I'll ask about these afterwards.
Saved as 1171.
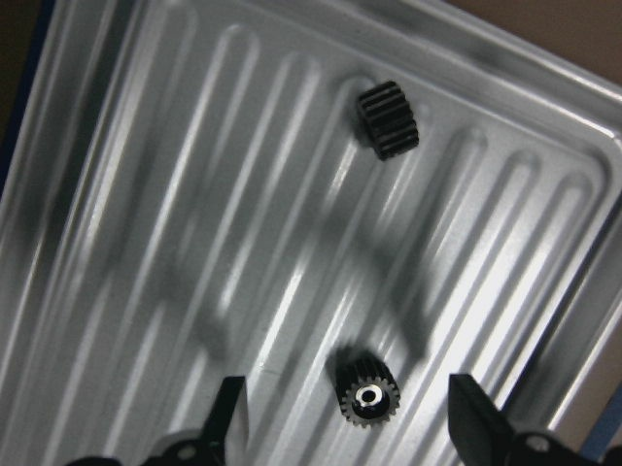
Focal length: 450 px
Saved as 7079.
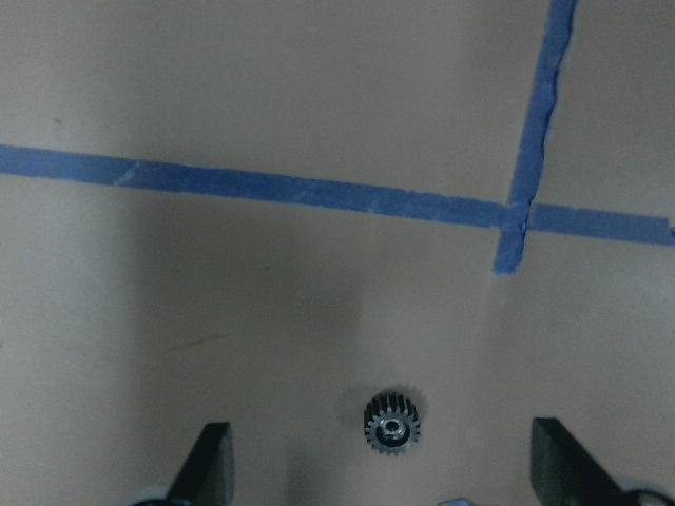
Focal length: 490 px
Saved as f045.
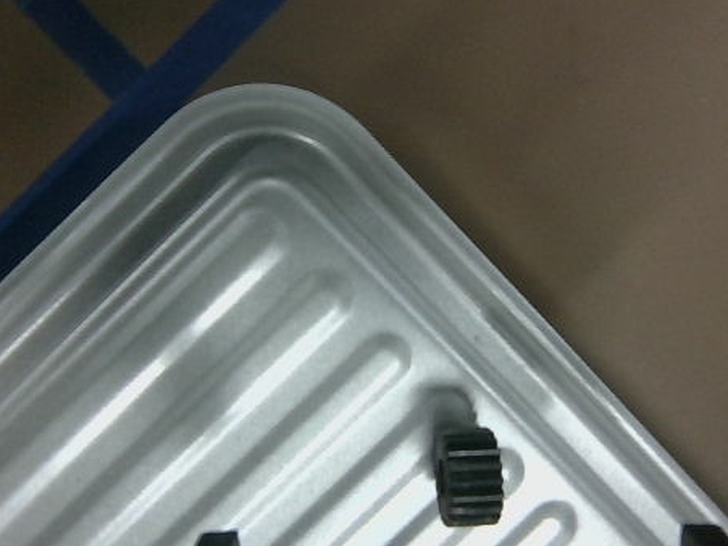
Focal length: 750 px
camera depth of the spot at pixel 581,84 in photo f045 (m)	0.173
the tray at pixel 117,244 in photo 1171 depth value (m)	0.153
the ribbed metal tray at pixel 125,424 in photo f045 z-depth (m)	0.174
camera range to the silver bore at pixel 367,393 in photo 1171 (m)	0.161
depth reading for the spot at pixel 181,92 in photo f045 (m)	0.166
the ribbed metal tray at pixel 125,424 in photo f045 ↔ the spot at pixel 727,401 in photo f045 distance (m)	0.147
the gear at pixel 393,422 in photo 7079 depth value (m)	0.193
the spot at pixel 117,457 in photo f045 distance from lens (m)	0.175
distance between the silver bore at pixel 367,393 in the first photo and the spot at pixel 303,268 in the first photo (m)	0.050
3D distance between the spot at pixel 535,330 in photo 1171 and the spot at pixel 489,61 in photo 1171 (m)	0.096
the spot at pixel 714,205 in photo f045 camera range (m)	0.179
